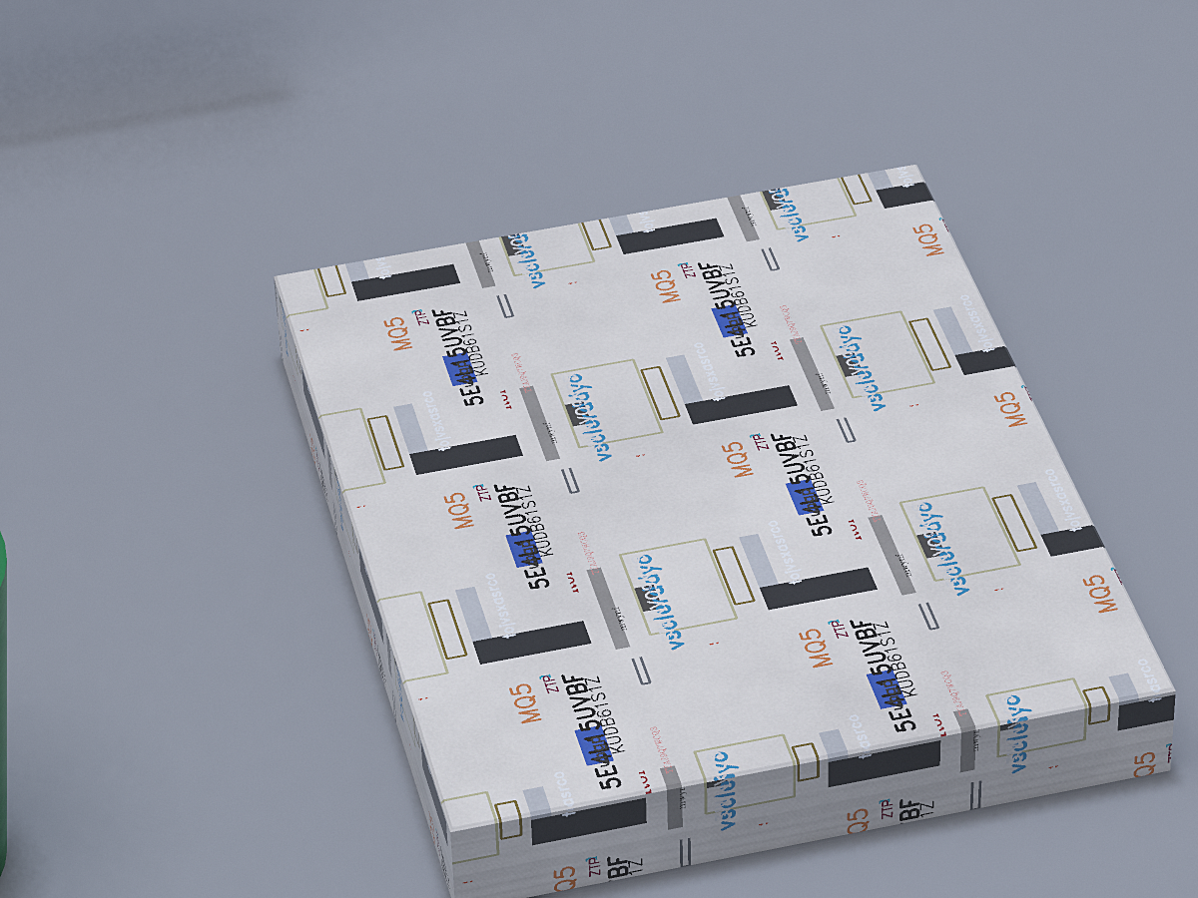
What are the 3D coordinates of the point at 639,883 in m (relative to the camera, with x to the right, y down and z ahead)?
(0.010, 0.107, 1.212)

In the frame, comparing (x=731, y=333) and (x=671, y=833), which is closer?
(x=671, y=833)

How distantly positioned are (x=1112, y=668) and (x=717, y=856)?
10.9 cm

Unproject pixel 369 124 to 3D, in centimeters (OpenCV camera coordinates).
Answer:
(-6.8, -9.6, 145.0)

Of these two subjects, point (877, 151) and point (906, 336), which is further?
point (877, 151)

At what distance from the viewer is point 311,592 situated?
1296 millimetres

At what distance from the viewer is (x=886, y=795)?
3.990ft

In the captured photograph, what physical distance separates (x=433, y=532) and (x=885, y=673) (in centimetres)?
12.7

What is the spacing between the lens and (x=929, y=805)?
4.010 ft

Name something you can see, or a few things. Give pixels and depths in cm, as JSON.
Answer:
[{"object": "box", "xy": [710, 536], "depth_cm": 126.4}]

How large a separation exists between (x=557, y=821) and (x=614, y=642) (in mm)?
61

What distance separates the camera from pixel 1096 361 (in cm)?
135.9

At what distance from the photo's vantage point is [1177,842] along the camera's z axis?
3.995 feet

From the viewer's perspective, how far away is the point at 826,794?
1211mm

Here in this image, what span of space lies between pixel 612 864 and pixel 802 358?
0.175m

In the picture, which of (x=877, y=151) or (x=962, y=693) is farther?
(x=877, y=151)

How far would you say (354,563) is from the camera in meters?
1.283

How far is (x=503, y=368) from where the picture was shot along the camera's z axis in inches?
51.87
